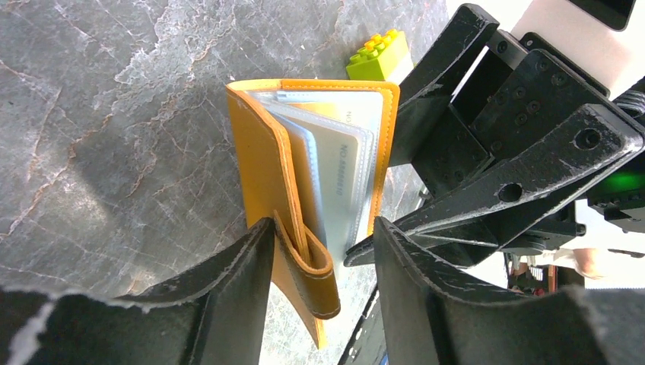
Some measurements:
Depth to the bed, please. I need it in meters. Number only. Not visible
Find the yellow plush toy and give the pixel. No yellow plush toy in view
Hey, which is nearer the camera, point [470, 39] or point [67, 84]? point [67, 84]
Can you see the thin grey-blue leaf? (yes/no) No
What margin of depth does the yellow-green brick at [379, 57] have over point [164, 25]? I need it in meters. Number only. 0.107
